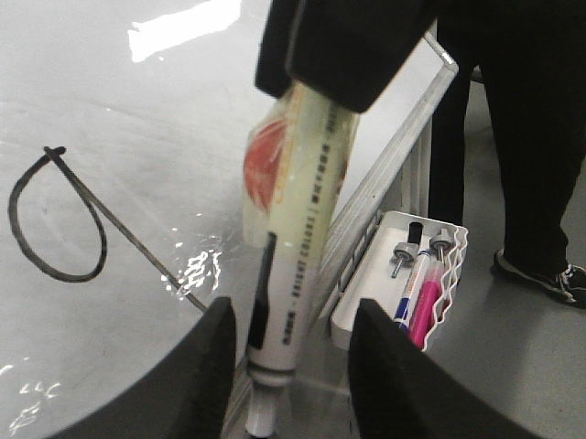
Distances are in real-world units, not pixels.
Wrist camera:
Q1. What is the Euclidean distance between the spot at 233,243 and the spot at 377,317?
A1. 5.4 inches

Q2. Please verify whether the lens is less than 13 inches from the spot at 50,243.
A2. yes

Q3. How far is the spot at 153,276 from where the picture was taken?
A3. 7.6 inches

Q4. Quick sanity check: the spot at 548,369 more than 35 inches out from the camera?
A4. yes

